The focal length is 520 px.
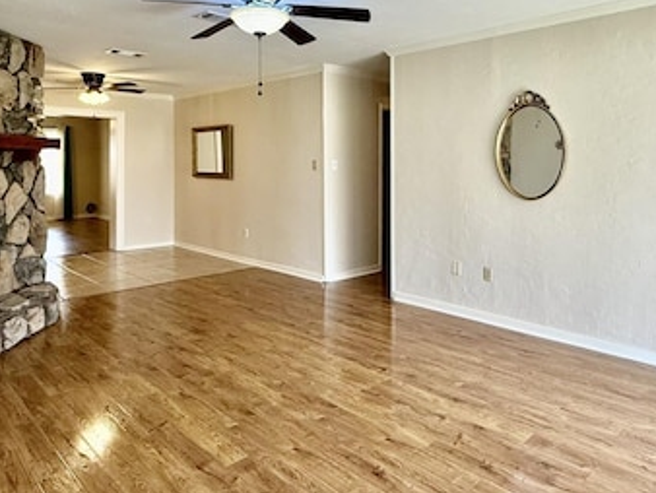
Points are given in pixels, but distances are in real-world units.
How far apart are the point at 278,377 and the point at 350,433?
0.77 m

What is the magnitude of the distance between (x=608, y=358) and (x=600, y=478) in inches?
58.3

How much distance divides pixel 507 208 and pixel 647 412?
5.58 feet

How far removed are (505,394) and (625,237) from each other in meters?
1.37

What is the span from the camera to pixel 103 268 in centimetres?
637

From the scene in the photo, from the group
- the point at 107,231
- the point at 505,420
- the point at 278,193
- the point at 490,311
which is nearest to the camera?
the point at 505,420

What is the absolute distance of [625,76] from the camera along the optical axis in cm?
324

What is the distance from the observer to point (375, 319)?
14.6 feet

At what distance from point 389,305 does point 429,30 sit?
2.45 m

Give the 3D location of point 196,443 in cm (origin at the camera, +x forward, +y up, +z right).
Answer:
(257, -88, -60)

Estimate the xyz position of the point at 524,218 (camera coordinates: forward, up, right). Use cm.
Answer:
(394, 24, 151)

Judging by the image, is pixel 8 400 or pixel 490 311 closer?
pixel 8 400

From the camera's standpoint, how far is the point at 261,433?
2655 millimetres

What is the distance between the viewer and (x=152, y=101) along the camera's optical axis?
7.49 m

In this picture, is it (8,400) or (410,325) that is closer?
(8,400)

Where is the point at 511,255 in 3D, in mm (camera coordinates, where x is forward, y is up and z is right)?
(4078, -40, 1440)

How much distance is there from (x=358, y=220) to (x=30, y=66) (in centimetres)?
357

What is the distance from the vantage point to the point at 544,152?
3.73 meters

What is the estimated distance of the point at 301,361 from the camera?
3.53m

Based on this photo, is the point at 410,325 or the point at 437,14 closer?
the point at 437,14

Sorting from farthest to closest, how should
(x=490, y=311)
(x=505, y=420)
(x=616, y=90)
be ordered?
(x=490, y=311) > (x=616, y=90) > (x=505, y=420)

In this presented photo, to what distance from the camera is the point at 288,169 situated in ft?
19.7

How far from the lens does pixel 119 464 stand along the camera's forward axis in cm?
240
